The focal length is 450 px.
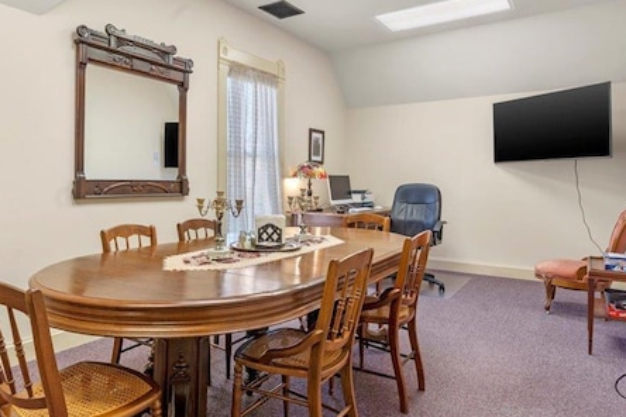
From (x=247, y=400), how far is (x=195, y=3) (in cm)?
313

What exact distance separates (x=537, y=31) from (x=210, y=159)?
11.6 ft

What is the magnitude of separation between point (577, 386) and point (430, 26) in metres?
3.62

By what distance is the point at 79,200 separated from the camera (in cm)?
289

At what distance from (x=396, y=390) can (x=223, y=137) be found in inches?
99.6

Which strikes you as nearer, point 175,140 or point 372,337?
point 372,337

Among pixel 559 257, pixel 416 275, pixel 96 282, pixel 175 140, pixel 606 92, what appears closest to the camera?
pixel 96 282

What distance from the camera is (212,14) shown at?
3880mm

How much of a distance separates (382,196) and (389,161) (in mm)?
490

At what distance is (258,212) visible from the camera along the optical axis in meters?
4.53

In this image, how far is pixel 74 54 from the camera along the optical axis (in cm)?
277

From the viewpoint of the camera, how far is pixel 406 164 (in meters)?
6.07

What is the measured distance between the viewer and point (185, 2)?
3.59 m

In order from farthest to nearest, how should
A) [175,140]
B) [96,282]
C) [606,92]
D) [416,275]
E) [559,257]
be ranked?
[559,257]
[606,92]
[175,140]
[416,275]
[96,282]

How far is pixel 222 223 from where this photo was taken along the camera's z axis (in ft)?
7.23

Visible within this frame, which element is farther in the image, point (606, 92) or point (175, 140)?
point (606, 92)

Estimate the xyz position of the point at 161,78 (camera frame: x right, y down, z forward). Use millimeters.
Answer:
(-1192, -1024, 3376)

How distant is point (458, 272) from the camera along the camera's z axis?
578 centimetres

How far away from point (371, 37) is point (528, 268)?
3.16 meters

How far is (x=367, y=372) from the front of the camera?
8.02ft

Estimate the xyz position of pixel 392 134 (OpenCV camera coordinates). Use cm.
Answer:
(104, -100, 613)

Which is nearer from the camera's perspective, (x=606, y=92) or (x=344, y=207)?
(x=606, y=92)

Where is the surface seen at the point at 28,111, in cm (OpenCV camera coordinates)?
(-175, -59, 256)
